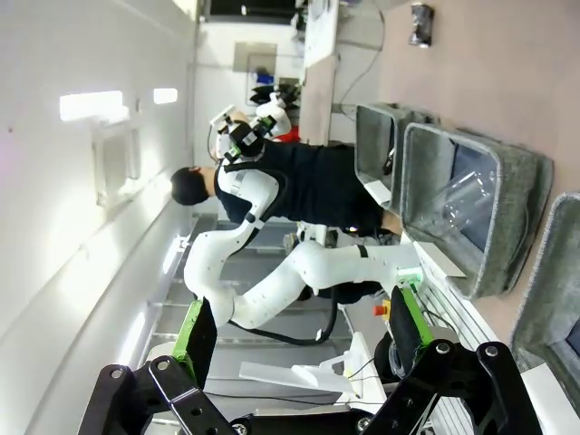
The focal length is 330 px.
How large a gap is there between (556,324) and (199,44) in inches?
241.42

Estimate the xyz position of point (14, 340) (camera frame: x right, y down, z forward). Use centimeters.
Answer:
(-159.0, 66.9, 134.1)

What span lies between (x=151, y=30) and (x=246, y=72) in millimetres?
2429

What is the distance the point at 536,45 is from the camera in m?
0.333

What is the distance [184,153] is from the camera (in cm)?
508.0

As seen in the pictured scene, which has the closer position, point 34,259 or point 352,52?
point 34,259

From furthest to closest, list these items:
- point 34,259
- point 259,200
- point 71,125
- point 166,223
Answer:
point 166,223 > point 71,125 > point 34,259 > point 259,200

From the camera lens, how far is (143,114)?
330.4 cm

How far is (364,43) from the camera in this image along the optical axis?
92.19 inches

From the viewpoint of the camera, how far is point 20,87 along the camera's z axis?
1323 millimetres

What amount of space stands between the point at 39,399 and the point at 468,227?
7.813ft

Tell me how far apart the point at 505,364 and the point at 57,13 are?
2.588m

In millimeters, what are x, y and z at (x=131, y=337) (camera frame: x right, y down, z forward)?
(-1622, 1161, 2999)

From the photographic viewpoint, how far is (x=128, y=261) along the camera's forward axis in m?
3.041

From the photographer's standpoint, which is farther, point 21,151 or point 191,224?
point 191,224

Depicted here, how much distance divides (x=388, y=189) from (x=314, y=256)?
306 mm

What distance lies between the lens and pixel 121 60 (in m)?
2.589

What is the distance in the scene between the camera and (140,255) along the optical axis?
338.3cm

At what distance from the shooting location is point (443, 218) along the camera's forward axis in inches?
24.63

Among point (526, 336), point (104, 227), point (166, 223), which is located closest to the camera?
point (526, 336)

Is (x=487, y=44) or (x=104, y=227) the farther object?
(x=104, y=227)

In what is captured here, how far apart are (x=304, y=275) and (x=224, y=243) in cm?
26.2

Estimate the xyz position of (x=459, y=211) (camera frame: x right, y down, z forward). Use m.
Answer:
(0.322, -0.025, 0.570)
